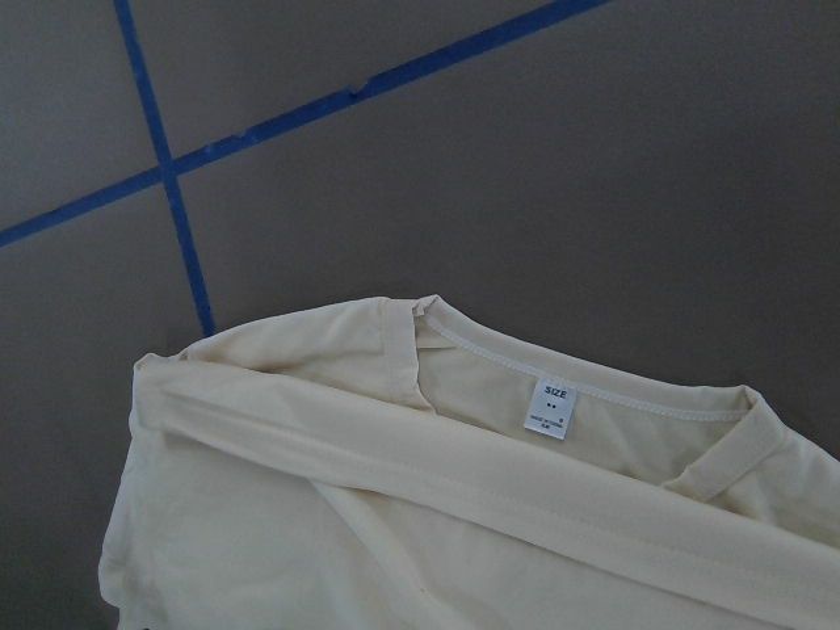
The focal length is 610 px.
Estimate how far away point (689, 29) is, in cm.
27.6
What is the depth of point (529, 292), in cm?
30.7
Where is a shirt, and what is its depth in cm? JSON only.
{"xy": [369, 462], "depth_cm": 32.7}
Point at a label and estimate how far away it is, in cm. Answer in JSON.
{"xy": [553, 400], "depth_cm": 30.5}
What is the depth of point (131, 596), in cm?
36.9
